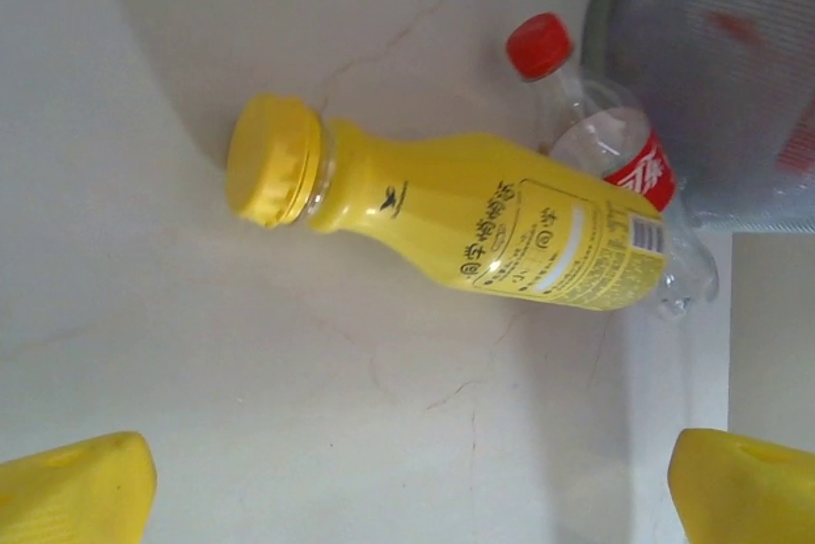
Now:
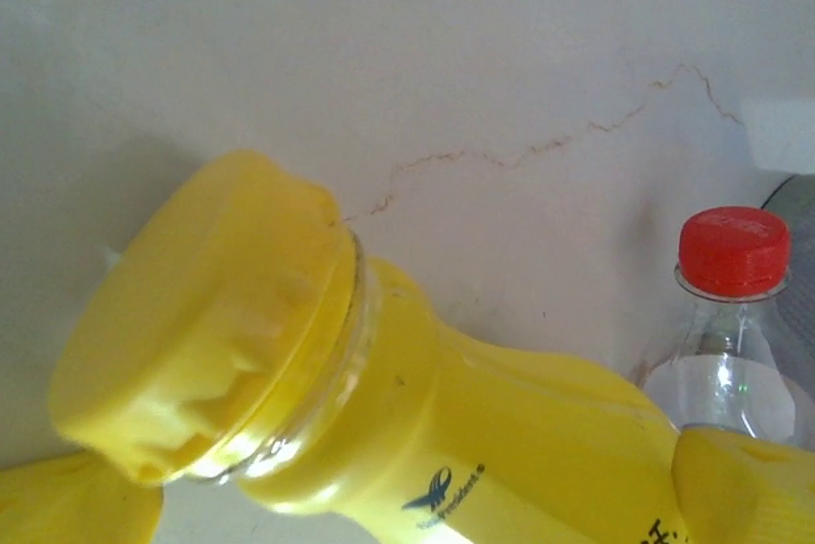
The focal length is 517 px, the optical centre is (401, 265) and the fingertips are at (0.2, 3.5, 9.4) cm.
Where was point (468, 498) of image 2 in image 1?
[406, 197]
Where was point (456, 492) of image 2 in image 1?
[400, 196]
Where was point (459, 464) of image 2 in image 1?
[395, 183]
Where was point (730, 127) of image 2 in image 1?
out of view
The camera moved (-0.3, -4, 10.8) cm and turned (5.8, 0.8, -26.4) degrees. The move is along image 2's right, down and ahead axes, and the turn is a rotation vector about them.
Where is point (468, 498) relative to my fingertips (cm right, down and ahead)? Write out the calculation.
Same point in image 1: (406, 197)
Lens distortion: small
Corrected for the turn = (406, 197) rotated by (-5.8, -0.8, 26.4) degrees = (417, 256)
Disparity in y = 256 - 498 = -242 px
Pixels from centre = 256 - 265 = -9 px
Depth = (focal length * move down - pixels from centre * move ahead) / disparity = (517 * (-4) - (-9) * 10.8) / (-242) = (-2068 - (-97.2)) / (-242) = -1970.8 / (-242) = 8.1 cm
Right of the camera = (x - centre x) * depth / focal length = (468 - 401) * 8.1 / 517 = 1.0 cm
Down from the camera = (y - centre y) * depth / focal length = (498 - 265) * 8.1 / 517 = 3.7 cm
From the fingertips = (right, down, depth) - fingertips = (1.0, 3.7, 8.1) - (0.2, 3.5, 9.4) = (0.8, 0.2, -1.3) cm
Is that point where the fingertips would close? yes
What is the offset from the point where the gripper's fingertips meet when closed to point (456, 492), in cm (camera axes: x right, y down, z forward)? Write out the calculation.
Same point in image 1: (400, 196)
Lens distortion: small
Corrected for the turn = (400, 196) rotated by (-5.8, -0.8, 26.4) degrees = (412, 252)
Disparity in y = 252 - 492 = -240 px
Pixels from centre = 252 - 265 = -13 px
Depth = (focal length * move down - pixels from centre * move ahead) / disparity = (517 * (-4) - (-13) * 10.8) / (-240) = (-2068 - (-140.4)) / (-240) = -1927.6 / (-240) = 8.0 cm
Right of the camera = (x - centre x) * depth / focal length = (456 - 401) * 8.0 / 517 = 0.9 cm
Down from the camera = (y - centre y) * depth / focal length = (492 - 265) * 8.0 / 517 = 3.5 cm
From the fingertips = (right, down, depth) - fingertips = (0.9, 3.5, 8.0) - (0.2, 3.5, 9.4) = (0.7, 0.0, -1.4) cm
Is that point where the fingertips would close? yes
